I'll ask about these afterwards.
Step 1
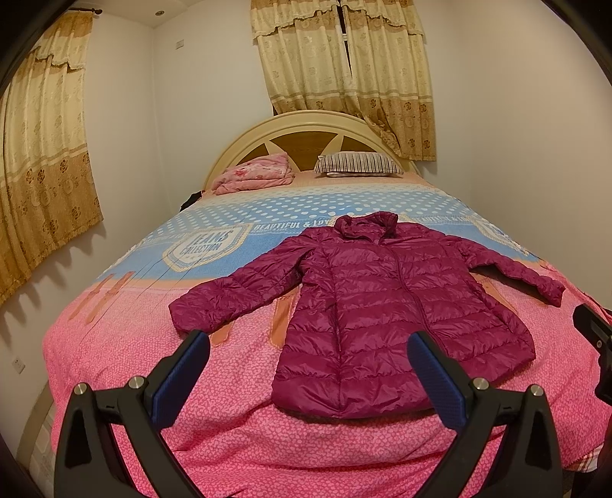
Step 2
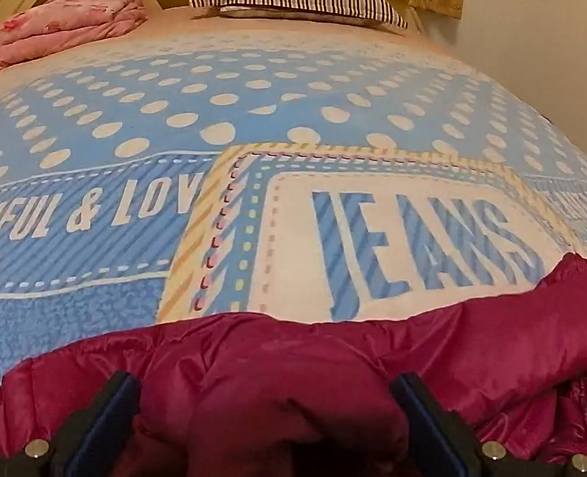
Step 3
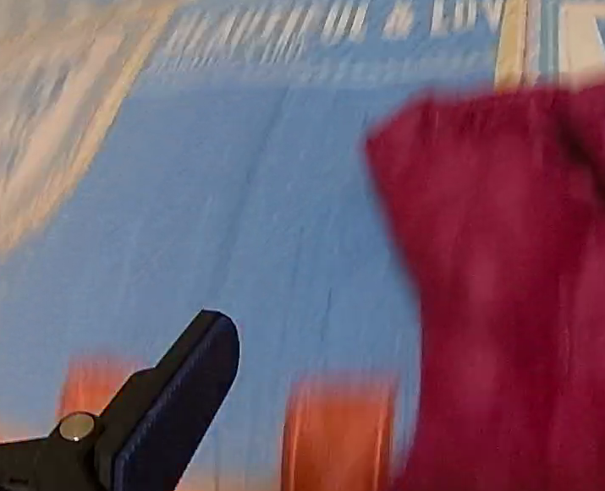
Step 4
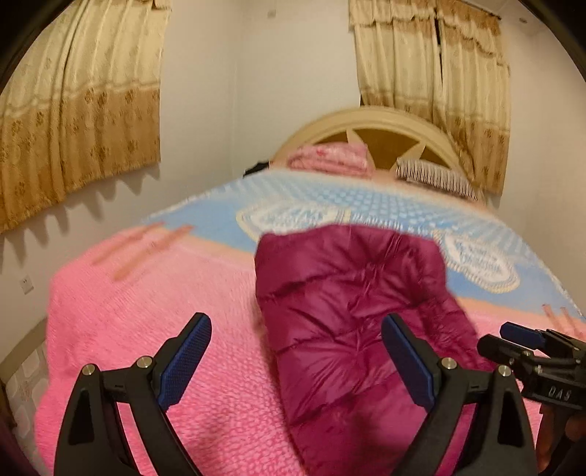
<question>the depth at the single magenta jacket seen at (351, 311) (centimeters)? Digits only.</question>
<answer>20</answer>
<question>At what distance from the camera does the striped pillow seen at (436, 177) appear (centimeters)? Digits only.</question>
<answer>125</answer>
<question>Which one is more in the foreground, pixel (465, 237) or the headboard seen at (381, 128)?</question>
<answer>pixel (465, 237)</answer>
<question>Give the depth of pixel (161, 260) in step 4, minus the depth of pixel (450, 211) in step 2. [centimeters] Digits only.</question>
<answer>17</answer>
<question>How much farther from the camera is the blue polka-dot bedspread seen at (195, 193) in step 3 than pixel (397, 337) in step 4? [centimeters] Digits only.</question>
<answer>21</answer>
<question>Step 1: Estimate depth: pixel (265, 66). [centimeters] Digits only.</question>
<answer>143</answer>
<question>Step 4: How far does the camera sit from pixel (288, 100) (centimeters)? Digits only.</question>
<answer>169</answer>
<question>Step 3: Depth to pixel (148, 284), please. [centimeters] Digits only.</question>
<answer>27</answer>
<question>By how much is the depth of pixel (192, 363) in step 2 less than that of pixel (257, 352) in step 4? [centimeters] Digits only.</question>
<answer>14</answer>
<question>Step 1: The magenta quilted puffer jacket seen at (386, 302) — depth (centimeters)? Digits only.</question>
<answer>39</answer>
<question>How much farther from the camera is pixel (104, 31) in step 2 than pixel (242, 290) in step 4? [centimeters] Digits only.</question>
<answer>34</answer>
